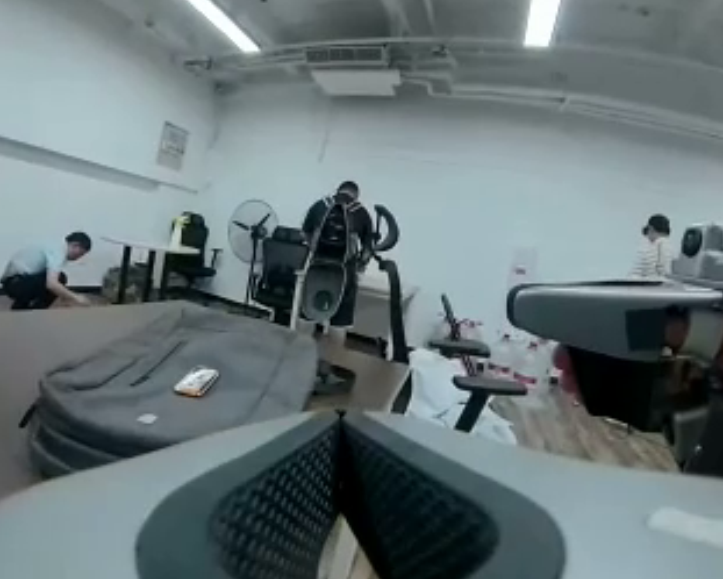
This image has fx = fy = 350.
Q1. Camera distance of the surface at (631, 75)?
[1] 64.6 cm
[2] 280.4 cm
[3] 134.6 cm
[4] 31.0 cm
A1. 2

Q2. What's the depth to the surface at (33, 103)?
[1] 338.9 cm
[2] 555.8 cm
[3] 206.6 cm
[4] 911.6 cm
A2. 3

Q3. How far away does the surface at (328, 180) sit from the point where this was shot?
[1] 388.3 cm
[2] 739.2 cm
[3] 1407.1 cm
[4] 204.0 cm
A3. 1

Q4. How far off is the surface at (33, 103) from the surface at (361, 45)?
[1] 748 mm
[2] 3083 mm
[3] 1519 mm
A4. 2

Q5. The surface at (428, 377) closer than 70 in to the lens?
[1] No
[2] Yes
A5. 2

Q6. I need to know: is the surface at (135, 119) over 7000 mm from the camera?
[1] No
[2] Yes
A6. 1

